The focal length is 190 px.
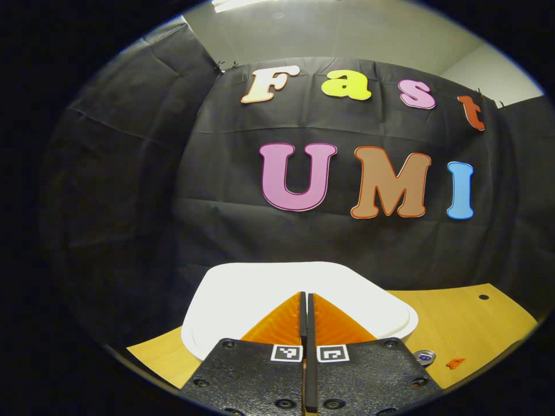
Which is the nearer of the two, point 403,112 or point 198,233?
point 403,112

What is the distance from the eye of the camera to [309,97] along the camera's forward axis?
638mm

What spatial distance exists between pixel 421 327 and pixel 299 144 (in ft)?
2.654

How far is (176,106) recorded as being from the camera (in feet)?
1.958

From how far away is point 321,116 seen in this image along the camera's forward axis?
0.625m

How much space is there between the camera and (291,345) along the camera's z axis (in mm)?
70

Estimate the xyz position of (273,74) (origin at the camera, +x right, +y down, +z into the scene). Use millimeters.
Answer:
(-59, -758, 692)

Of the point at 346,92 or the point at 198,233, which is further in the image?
the point at 198,233

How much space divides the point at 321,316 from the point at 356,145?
2.157ft

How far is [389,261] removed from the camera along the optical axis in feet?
1.935

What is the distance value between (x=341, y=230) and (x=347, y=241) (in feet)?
0.165

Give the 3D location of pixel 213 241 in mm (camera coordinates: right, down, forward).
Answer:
(-292, 165, 774)

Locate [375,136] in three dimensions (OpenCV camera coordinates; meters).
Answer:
(0.359, -0.314, 0.573)

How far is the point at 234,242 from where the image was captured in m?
0.748

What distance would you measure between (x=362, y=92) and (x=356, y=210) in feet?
1.931

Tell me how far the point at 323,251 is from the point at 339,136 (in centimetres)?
49.7

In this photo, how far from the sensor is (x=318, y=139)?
0.631 meters

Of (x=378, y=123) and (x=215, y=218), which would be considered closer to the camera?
(x=378, y=123)

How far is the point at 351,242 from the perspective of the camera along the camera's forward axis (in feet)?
2.049

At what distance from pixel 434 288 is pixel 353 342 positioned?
85.9cm

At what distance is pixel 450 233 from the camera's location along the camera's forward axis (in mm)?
495
